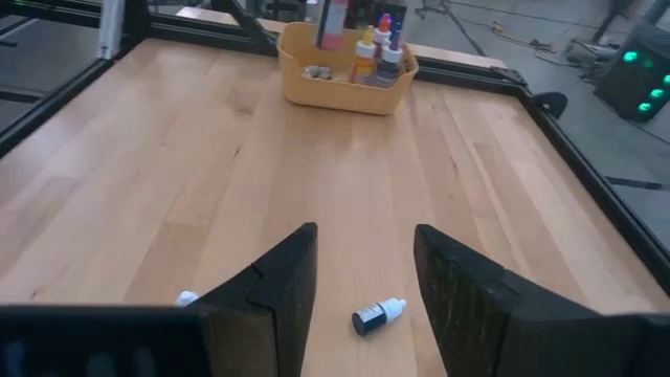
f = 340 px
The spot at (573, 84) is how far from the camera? 3255 millimeters
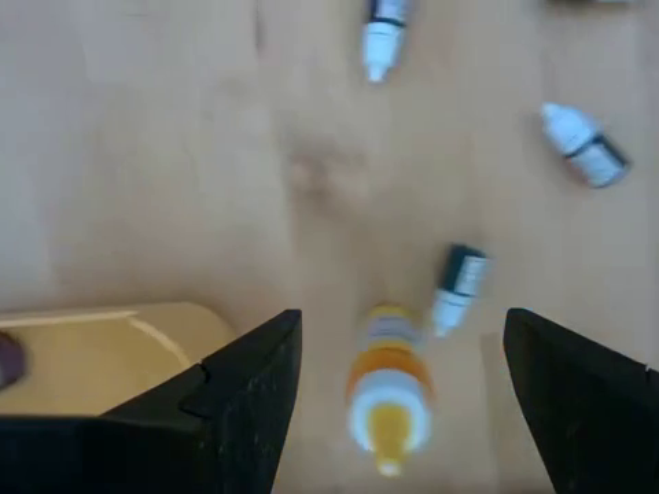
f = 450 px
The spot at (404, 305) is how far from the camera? 239 millimeters
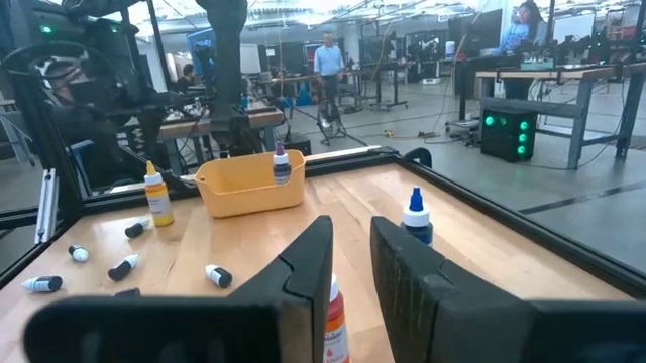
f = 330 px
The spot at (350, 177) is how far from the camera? 753 millimeters
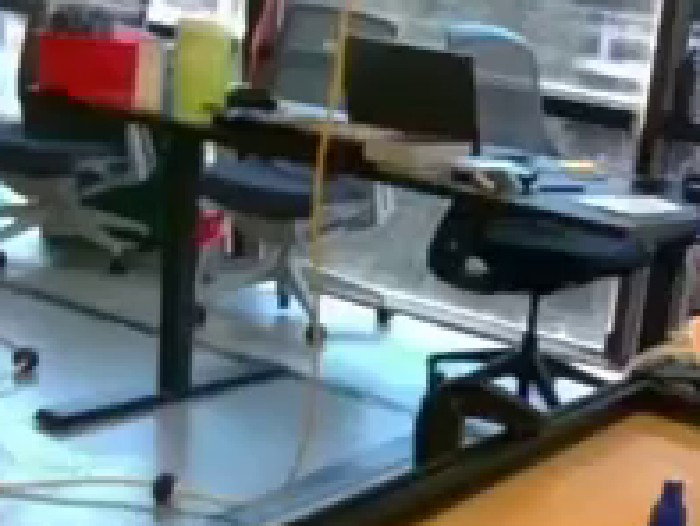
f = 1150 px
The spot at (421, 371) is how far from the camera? 3803 millimeters
